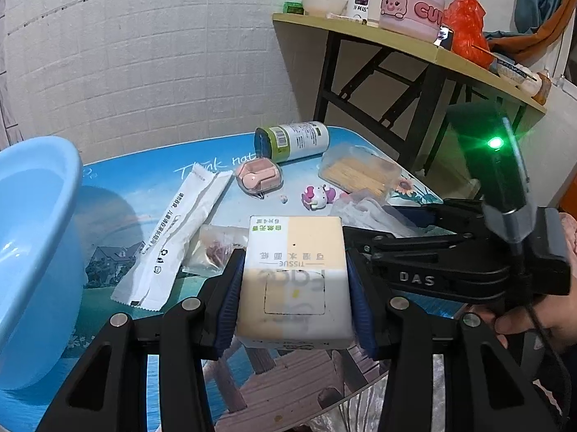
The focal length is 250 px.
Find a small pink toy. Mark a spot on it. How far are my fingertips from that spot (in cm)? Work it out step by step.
Where the fingertips would meet: pixel (295, 256), depth ≈ 13.1 cm
Small pink toy: pixel (315, 198), depth ≈ 25.5 cm
Ahead = object depth − fingertip depth = 25.5 − 13.1 = 12.4 cm
Right of the fingertips ≈ 2.0 cm
Down from the fingertips ≈ -2.7 cm
Straight-line distance = √(ahead² + right² + down²) = √(12.4² + 2.0² + (-2.7)²) = 12.8 cm
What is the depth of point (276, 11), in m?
0.635
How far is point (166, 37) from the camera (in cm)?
55.0
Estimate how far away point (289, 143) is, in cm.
30.3
